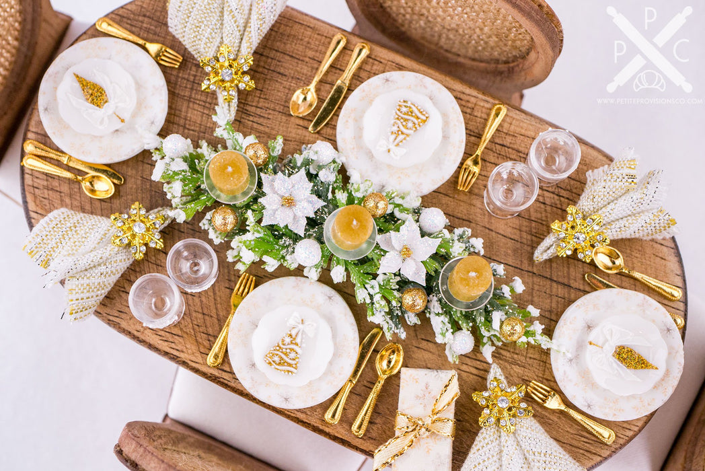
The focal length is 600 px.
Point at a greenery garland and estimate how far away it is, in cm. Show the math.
Pixel: (361, 270)
Edge pixels: (155, 149), (549, 343)
Apparent size = √((549 − 155)² + (343 − 149)²) = 439 px
Actual size ≈ 8.3 cm
Distance from the camera = focal length × actual size ÷ apparent size = 600 × 8.3 ÷ 439 = 11.3 cm
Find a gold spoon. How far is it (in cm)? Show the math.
Pixel: (383, 372)
Edge pixels: (355, 436), (397, 343)
Apparent size = √((397 − 355)² + (436 − 343)²) = 102 px
Actual size ≈ 1.9 cm
Distance from the camera = focal length × actual size ÷ apparent size = 600 × 1.9 ÷ 102 = 11.2 cm
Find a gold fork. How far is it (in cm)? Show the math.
Pixel: (234, 303)
Edge pixels: (211, 366), (248, 274)
Apparent size = √((248 − 211)² + (366 − 274)²) = 99 px
Actual size ≈ 1.9 cm
Distance from the camera = focal length × actual size ÷ apparent size = 600 × 1.9 ÷ 99 = 11.5 cm
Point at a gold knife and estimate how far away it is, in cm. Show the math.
Pixel: (71, 161)
Edge pixels: (23, 144), (124, 179)
Apparent size = √((124 − 23)² + (179 − 144)²) = 107 px
Actual size ≈ 2.1 cm
Distance from the camera = focal length × actual size ÷ apparent size = 600 × 2.1 ÷ 107 = 11.8 cm
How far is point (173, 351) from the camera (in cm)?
11.7
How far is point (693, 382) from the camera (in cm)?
13.9
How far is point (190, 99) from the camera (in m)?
0.122
